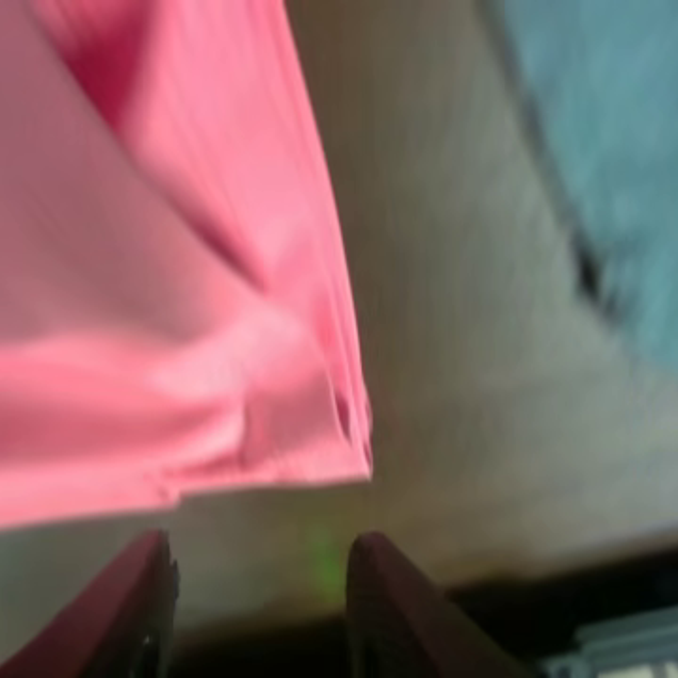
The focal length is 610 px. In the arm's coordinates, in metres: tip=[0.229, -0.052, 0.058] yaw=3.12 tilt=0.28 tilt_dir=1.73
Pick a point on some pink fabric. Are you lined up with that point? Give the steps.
Pink fabric: at (10, 322)
Where the gripper would land: (245, 320)
Gap right in the image ≈ -0.055 m
Gap up in the image ≈ -0.002 m
Image right, in the arm's axes = (cos(yaw), sin(yaw)) = (cos(3.12), sin(3.12)) = (-1.000, 0.022)
Image up, in the arm's axes = (-sin(yaw), cos(yaw)) = (-0.022, -1.000)
Move = gap right × image right + gap up × image up = -0.055 × (-1.000, 0.022) + (-0.002) × (-0.022, -1.000) = (0.055, 0.001) m
Goal = tip + move = (0.229, -0.052) + (0.055, 0.001) = (0.284, -0.051) m
Distance to move = √(0.055² + 0.001²) = 0.055 m
Lined up (within 0.02 m)? 0.055 ≥ 0.02, so no
